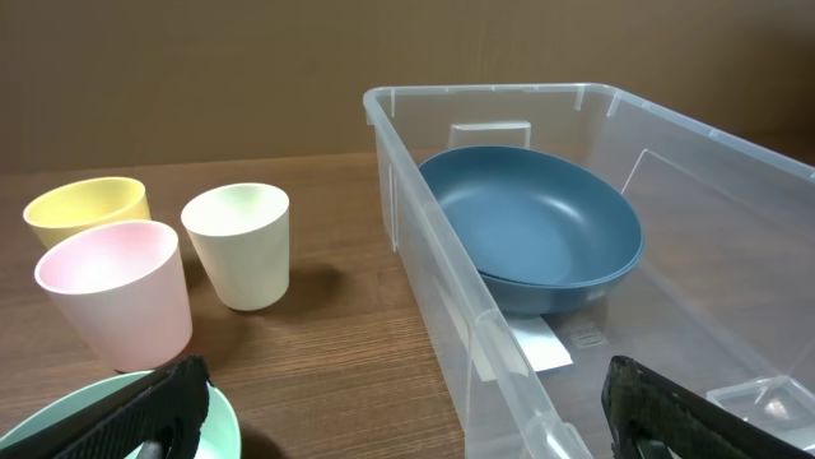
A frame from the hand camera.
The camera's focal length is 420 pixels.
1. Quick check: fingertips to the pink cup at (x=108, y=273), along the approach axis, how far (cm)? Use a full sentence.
Along the gripper's pointing direction, the pink cup at (x=108, y=273) lies ahead of the fingertips by 16.9 cm.
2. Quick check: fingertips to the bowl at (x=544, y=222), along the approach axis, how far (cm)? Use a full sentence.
Along the gripper's pointing direction, the bowl at (x=544, y=222) lies ahead of the fingertips by 28.7 cm.
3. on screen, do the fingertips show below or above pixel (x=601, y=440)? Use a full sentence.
In the picture, the fingertips are above pixel (x=601, y=440).
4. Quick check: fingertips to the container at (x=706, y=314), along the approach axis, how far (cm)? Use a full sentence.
Along the gripper's pointing direction, the container at (x=706, y=314) lies ahead of the fingertips by 20.6 cm.
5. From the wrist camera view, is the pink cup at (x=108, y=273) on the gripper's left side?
yes
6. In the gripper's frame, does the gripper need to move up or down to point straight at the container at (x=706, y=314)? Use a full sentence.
To aim directly at the container at (x=706, y=314), the end effector must shift, in its own frame, down.
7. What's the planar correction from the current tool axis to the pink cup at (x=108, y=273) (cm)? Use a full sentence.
Aligning the claw with the pink cup at (x=108, y=273) in the tool frame takes 20.6 cm to the left and 7.9 cm down.
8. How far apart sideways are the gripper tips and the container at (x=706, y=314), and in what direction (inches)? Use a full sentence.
Taken left-right from the claw, the container at (x=706, y=314) is located 9.8 in to the right.
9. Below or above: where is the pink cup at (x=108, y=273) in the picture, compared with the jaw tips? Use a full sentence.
In the picture, the pink cup at (x=108, y=273) is above the jaw tips.
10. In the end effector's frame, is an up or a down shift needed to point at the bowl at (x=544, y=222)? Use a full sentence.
To aim directly at the bowl at (x=544, y=222), the end effector must shift, in its own frame, down.
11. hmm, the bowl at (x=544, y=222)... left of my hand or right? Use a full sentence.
From the hand's current position, the bowl at (x=544, y=222) is to the right.
